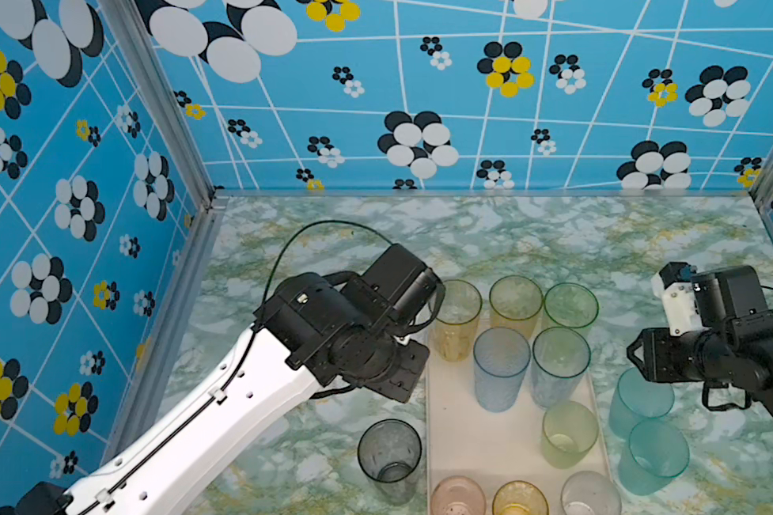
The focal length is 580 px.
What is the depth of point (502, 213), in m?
1.205
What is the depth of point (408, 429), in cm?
76.5
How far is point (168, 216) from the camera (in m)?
1.144
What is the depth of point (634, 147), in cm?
118.9
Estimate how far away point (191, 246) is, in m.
1.208
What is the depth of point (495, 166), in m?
1.226
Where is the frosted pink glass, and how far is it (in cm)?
(458, 504), 82.8 cm
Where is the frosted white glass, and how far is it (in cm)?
(589, 508), 82.5 cm
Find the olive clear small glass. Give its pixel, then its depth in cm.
(521, 512), 82.5 cm
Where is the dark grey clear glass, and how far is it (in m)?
(392, 463), 0.867 m
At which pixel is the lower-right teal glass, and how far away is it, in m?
(661, 455), 0.815 m
